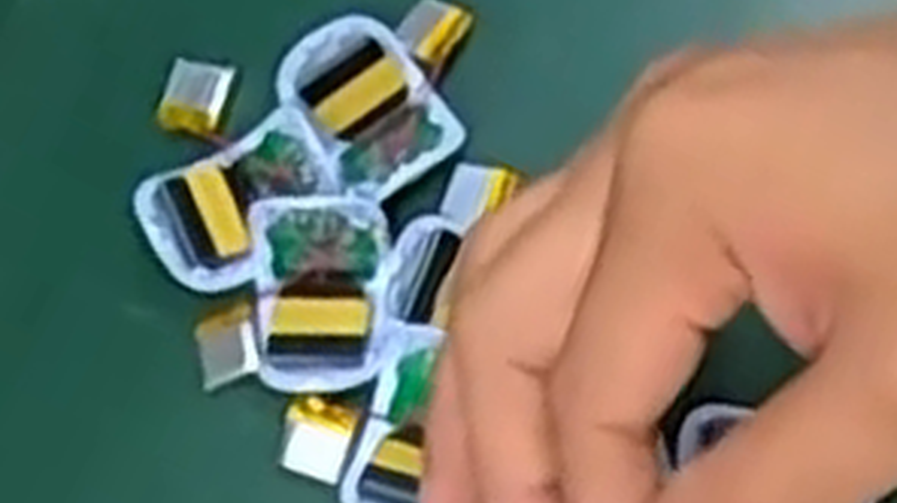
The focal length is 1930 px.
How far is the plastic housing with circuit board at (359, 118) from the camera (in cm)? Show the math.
Edge pixels: (309, 31), (420, 181)
Real size ≈ 4.3 cm
Size in the image = √((420 − 309)² + (181 − 31)²) = 187 px
Distance from the camera = focal length × real size / size in the image = 1930 × 4.3 / 187 = 44.4 cm
